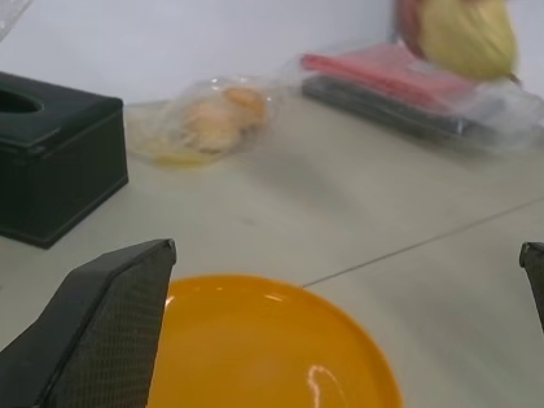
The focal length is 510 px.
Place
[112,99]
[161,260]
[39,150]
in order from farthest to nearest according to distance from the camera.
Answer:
1. [112,99]
2. [39,150]
3. [161,260]

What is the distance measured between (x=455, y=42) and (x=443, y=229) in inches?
7.48

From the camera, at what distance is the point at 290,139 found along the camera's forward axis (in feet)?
2.052

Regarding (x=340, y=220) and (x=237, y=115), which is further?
(x=237, y=115)

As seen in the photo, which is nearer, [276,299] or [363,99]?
[276,299]

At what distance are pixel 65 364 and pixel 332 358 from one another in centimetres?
27.7

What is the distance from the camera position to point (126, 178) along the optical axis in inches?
19.40

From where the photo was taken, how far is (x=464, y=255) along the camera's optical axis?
44.5 centimetres

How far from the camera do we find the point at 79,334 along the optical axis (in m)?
0.067

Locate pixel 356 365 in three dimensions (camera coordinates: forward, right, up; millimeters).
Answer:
(312, 53, -101)

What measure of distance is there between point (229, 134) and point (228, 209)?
123 millimetres

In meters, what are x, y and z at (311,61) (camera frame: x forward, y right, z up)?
(0.736, 0.058, 0.204)

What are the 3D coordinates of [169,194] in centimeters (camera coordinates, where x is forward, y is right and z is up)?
(49.0, -9.6, 0.8)

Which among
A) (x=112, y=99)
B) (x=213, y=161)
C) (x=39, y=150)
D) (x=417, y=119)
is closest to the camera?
(x=39, y=150)

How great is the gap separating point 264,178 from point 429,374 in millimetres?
277

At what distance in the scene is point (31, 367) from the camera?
0.202 feet

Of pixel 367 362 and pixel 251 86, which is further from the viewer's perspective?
pixel 251 86

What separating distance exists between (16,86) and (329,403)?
0.372m

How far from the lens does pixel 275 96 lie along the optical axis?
2.435 ft

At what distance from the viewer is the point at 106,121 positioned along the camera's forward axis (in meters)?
0.440

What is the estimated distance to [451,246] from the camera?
0.455 meters

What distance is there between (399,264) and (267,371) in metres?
0.165

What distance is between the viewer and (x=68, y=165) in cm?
40.5
